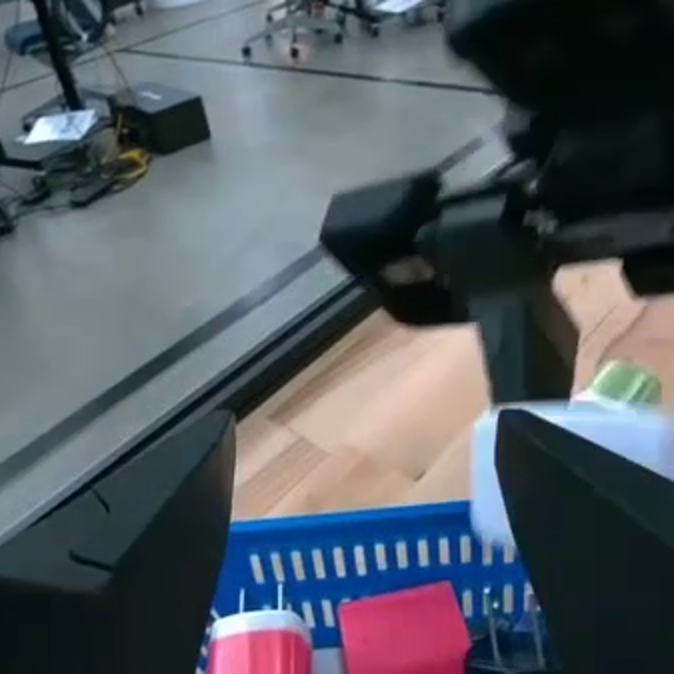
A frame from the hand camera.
Operator: How long is a straight line from the fingertips to the white block at (635, 437)? Reply in plain English.
Robot: Distance from the fingertips to the white block at (635, 437): 50 millimeters.
